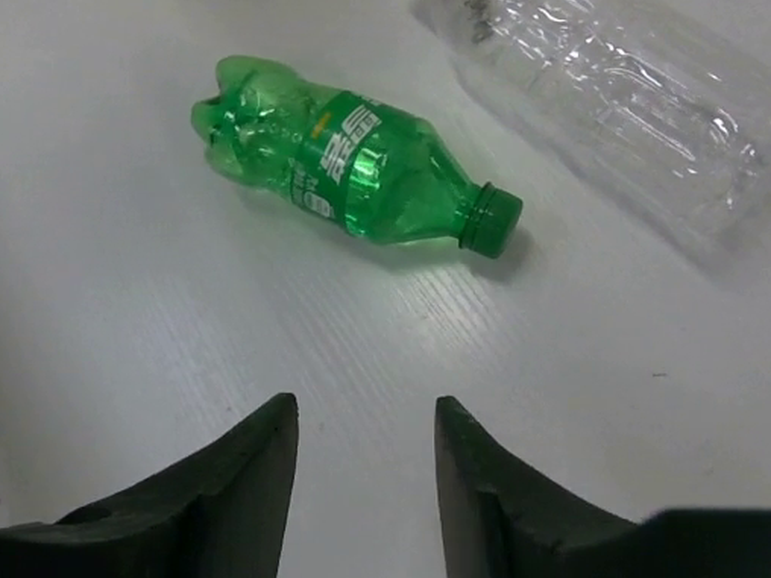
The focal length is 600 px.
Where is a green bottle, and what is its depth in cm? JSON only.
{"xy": [361, 163], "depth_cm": 25.4}
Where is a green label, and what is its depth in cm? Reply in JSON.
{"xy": [331, 146], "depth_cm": 25.6}
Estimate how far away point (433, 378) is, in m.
0.290
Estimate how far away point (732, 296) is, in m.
0.268
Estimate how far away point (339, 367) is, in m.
0.301
